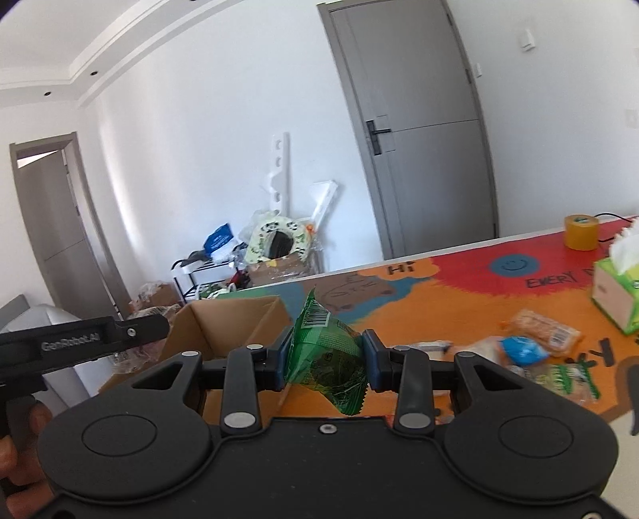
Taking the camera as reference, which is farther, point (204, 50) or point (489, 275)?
point (204, 50)

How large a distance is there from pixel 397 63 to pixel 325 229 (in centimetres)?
122.8

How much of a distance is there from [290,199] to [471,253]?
1582mm

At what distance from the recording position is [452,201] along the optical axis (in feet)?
6.010

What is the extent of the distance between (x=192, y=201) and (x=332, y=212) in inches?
42.59

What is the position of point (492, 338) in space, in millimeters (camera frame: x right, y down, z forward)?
(171, 77, 272)

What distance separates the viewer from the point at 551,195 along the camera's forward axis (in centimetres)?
103.4

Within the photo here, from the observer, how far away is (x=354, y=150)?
1802mm

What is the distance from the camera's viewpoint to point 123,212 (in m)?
2.228

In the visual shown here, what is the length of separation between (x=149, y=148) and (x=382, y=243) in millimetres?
1974

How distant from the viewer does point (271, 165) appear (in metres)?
1.901

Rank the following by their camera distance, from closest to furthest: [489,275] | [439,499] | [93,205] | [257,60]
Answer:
[439,499]
[489,275]
[257,60]
[93,205]

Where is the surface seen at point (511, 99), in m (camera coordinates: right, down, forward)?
(0.918, -0.828, 1.125)

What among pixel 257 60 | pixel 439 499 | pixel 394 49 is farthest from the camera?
pixel 257 60

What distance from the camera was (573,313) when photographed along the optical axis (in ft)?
0.950

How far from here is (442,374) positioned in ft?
0.282

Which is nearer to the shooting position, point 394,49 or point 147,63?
point 394,49

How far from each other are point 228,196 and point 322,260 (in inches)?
32.43

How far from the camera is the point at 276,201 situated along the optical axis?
6.288 feet

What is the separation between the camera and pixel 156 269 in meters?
2.402

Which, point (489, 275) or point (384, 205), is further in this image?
point (384, 205)

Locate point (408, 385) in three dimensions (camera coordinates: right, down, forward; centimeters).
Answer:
(2.1, 3.2, 7.3)

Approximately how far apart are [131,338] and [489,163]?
2051mm
